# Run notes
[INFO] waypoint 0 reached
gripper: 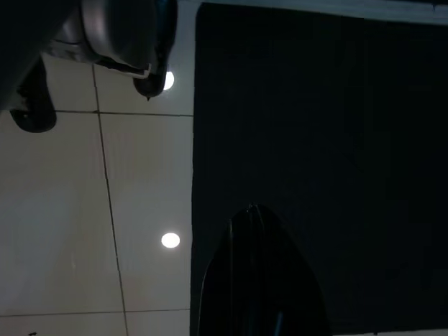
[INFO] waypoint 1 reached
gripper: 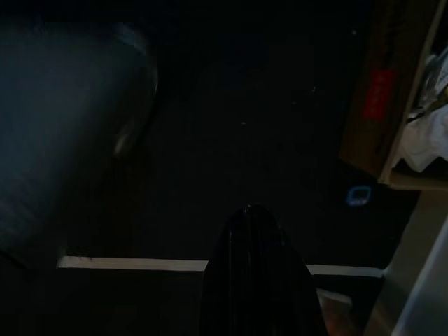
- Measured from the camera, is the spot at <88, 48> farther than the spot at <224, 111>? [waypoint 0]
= no
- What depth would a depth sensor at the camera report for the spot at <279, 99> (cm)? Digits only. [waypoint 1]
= 49.0
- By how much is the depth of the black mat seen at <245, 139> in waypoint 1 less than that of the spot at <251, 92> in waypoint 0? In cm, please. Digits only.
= 11.0
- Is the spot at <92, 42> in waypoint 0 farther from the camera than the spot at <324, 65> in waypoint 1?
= no
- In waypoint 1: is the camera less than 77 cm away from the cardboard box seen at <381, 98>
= yes
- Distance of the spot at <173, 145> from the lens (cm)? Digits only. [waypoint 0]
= 64.7
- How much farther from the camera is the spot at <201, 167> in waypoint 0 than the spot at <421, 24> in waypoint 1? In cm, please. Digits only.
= 29.1
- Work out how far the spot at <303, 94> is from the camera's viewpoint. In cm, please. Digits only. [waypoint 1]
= 49.5
